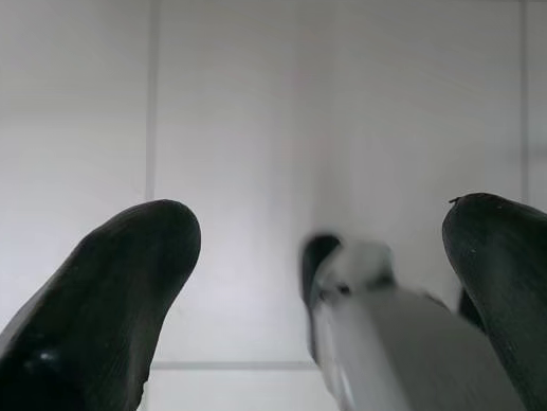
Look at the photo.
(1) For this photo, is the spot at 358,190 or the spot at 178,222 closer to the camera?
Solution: spot at 178,222
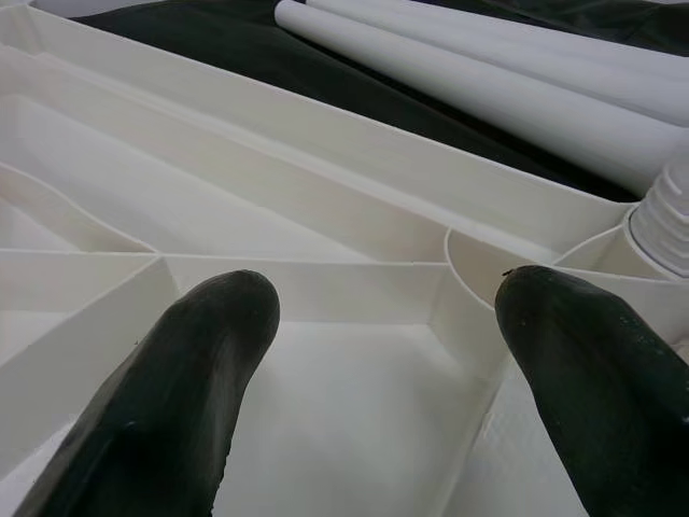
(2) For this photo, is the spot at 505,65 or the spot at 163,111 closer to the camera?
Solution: spot at 163,111
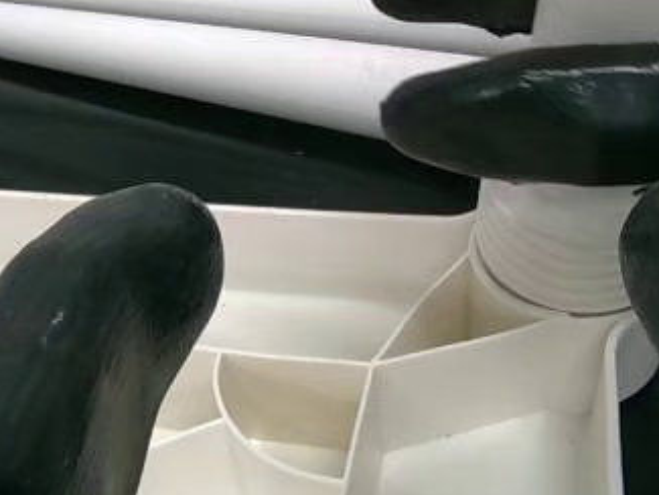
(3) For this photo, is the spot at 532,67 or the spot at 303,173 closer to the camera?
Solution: spot at 532,67
